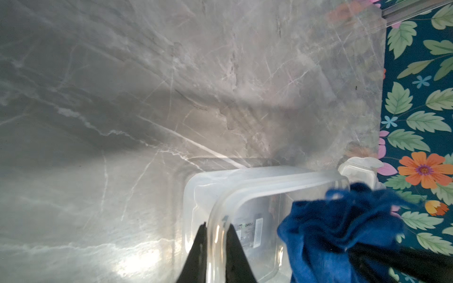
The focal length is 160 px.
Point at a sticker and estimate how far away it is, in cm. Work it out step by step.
Position in the image: (258, 223)
Edge pixels: (256, 247), (259, 218)
Size in pixels = √((259 − 256)² + (247 − 218)²) = 29 px
Real size ≈ 3.5 cm
Distance from the camera = focal length × real size ÷ size in pixels = 160 × 3.5 ÷ 29 = 19.3 cm
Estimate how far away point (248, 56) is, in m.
0.18
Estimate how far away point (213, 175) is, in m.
0.17
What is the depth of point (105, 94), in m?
0.12
